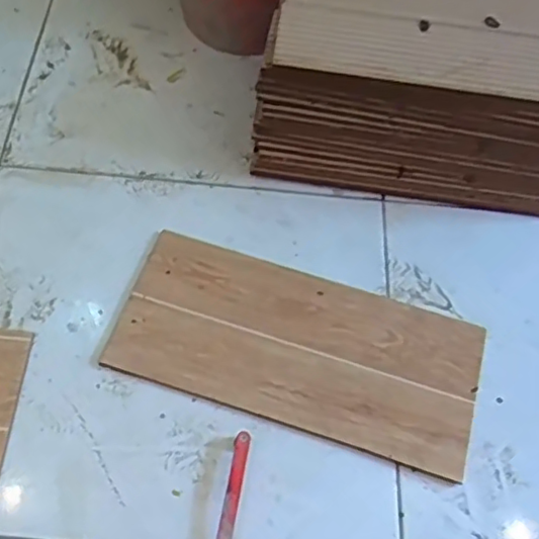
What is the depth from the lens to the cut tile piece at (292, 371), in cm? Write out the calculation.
Edge pixels: (127, 293), (473, 407)
Actual span across the line of sight ≈ 40.3 cm
Span in the image = √((473 - 127)² + (407 - 293)²) = 364 px
Focal length ≈ 630 px
Depth = focal length × actual span / span in the image = 630 × 40.3 / 364 = 69.8 cm
